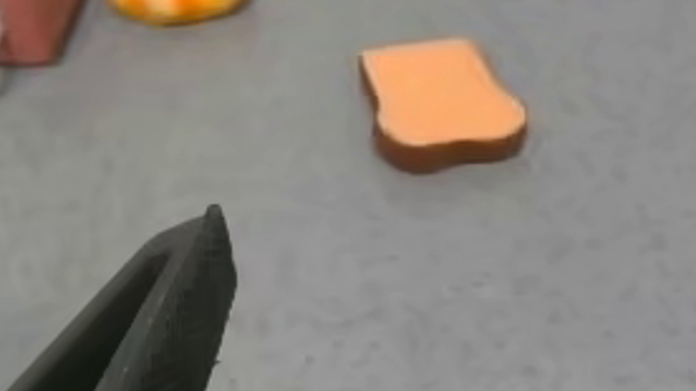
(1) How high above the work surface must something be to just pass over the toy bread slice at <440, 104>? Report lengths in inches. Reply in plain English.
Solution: Its top is 0.9 inches up.
